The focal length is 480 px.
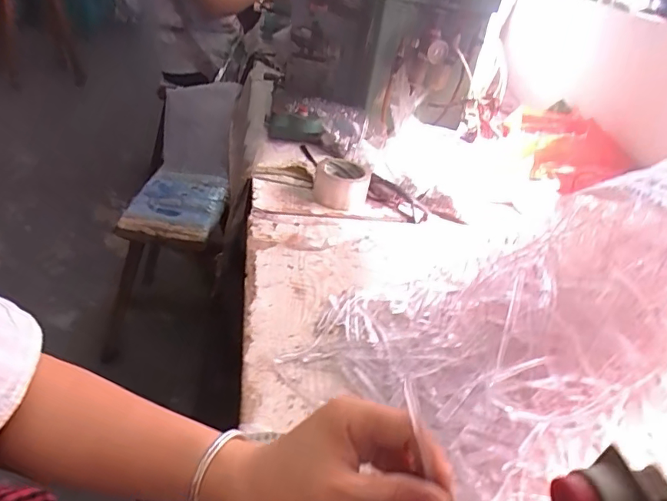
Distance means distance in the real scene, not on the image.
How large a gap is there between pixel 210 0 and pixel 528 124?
4.602 ft

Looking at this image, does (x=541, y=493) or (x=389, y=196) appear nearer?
(x=541, y=493)

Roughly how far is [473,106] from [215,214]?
74.8cm

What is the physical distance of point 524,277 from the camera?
0.545 meters

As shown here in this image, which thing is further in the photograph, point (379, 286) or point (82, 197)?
point (82, 197)

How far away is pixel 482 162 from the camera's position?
44.17 inches

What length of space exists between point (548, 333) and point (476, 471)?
0.169m

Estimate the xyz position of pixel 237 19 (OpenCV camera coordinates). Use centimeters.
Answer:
(-37.0, -89.3, 184.6)

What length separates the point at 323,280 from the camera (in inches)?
28.31

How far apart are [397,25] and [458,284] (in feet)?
2.059

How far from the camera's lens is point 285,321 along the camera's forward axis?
2.071 feet

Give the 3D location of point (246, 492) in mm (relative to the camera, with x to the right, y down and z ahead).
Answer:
(-56, 155, 305)

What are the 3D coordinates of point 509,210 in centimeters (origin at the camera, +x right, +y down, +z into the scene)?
(38.0, -8.7, 103.2)

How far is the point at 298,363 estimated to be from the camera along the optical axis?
0.571m

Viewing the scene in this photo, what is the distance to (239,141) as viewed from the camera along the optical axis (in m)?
1.585

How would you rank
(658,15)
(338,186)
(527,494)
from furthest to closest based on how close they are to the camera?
(658,15)
(338,186)
(527,494)

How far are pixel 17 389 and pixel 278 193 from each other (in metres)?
0.638

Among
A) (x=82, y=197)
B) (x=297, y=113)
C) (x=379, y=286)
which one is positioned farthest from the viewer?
(x=82, y=197)

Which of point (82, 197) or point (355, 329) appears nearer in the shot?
point (355, 329)

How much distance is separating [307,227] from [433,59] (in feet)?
1.653

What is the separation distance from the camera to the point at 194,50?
1985mm

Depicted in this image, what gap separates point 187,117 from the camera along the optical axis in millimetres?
1904

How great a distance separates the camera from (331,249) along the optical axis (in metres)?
0.793
